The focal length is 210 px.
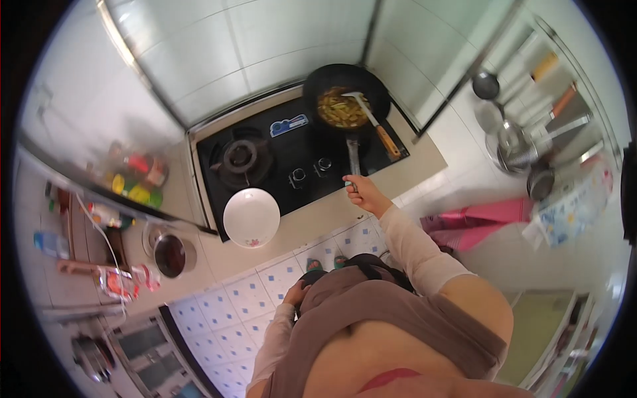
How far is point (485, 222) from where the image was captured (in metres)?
0.60

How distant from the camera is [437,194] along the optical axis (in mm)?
885

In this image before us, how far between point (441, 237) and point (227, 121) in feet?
3.35

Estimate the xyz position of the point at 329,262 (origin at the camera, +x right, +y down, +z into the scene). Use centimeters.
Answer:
(2.6, 45.5, 137.7)

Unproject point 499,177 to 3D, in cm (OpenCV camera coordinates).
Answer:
(60.5, -7.0, 51.9)

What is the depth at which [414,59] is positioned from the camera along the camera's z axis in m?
0.62

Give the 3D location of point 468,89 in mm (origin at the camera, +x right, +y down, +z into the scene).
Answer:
(424, -320, 435)

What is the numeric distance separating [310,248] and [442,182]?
0.93m

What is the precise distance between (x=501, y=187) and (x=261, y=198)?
2.707 ft

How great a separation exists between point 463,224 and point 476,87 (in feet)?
1.76

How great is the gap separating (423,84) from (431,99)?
73 mm

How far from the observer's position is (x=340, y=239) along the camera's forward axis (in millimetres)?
1307

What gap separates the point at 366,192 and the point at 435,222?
0.62 meters

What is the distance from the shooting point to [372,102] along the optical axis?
142.3 centimetres

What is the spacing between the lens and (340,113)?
26.03 inches

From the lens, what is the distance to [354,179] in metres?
0.54

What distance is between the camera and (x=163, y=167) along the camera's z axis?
1.932 ft

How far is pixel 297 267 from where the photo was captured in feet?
4.42
